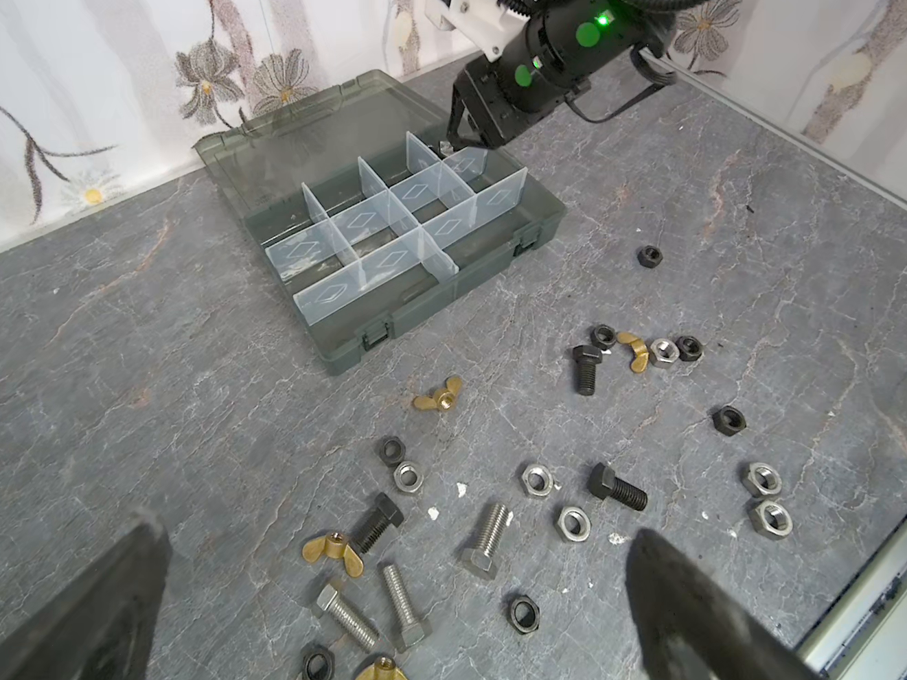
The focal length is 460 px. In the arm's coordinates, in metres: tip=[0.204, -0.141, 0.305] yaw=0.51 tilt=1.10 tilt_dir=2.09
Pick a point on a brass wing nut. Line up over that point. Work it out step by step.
Brass wing nut: pixel (331, 544)
Spot straight below the gripper: (402, 615)
Error right in the picture ≈ -0.053 m
Error up in the picture ≈ 0.044 m
Picture right, in the arm's axes = (cos(yaw), sin(yaw)) = (cos(0.51), sin(0.51)) = (0.873, 0.488)
Picture up, in the arm's axes = (-sin(yaw), cos(yaw)) = (-0.488, 0.873)
Move = error right × picture right + error up × picture up = -0.053 × (0.873, 0.488) + 0.044 × (-0.488, 0.873) = (-0.068, 0.013) m
New position = tip + move = (0.204, -0.141) + (-0.068, 0.013) = (0.136, -0.128) m
Distance to move = √((-0.068)² + 0.013²) = 0.069 m
Lined up already (within 0.02 m)? 0.069 ≥ 0.02, so no
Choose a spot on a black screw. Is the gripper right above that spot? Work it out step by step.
Black screw: pixel (606, 484)
Spot straight below the gripper: (402, 615)
Error right in the picture ≈ 0.166 m
Error up in the picture ≈ 0.079 m
Picture right, in the arm's axes = (cos(yaw), sin(yaw)) = (cos(0.51), sin(0.51)) = (0.873, 0.488)
Picture up, in the arm's axes = (-sin(yaw), cos(yaw)) = (-0.488, 0.873)
Move = error right × picture right + error up × picture up = 0.166 × (0.873, 0.488) + 0.079 × (-0.488, 0.873) = (0.106, 0.150) m
New position = tip + move = (0.204, -0.141) + (0.106, 0.150) = (0.310, 0.009) m
Distance to move = √(0.106² + 0.150²) = 0.184 m
Lined up (within 0.02 m)? 0.184 ≥ 0.02, so no
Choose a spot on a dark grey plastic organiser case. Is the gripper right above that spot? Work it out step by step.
Dark grey plastic organiser case: pixel (404, 247)
Spot straight below the gripper: (402, 615)
Error right in the picture ≈ 0.009 m
Error up in the picture ≈ 0.295 m
Picture right, in the arm's axes = (cos(yaw), sin(yaw)) = (cos(0.51), sin(0.51)) = (0.873, 0.488)
Picture up, in the arm's axes = (-sin(yaw), cos(yaw)) = (-0.488, 0.873)
Move = error right × picture right + error up × picture up = 0.009 × (0.873, 0.488) + 0.295 × (-0.488, 0.873) = (-0.136, 0.262) m
New position = tip + move = (0.204, -0.141) + (-0.136, 0.262) = (0.068, 0.121) m
Distance to move = √((-0.136)² + 0.262²) = 0.295 m
Lined up (within 0.02 m)? 0.295 ≥ 0.02, so no
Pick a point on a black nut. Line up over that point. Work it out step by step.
Black nut: pixel (730, 421)
Spot straight below the gripper: (402, 615)
Error right in the picture ≈ 0.294 m
Error up in the picture ≈ 0.131 m
Picture right, in the arm's axes = (cos(yaw), sin(yaw)) = (cos(0.51), sin(0.51)) = (0.873, 0.488)
Picture up, in the arm's axes = (-sin(yaw), cos(yaw)) = (-0.488, 0.873)
Move = error right × picture right + error up × picture up = 0.294 × (0.873, 0.488) + 0.131 × (-0.488, 0.873) = (0.193, 0.258) m
New position = tip + move = (0.204, -0.141) + (0.193, 0.258) = (0.397, 0.117) m
Distance to move = √(0.193² + 0.258²) = 0.322 m
Lined up already (within 0.02 m)? 0.322 ≥ 0.02, so no
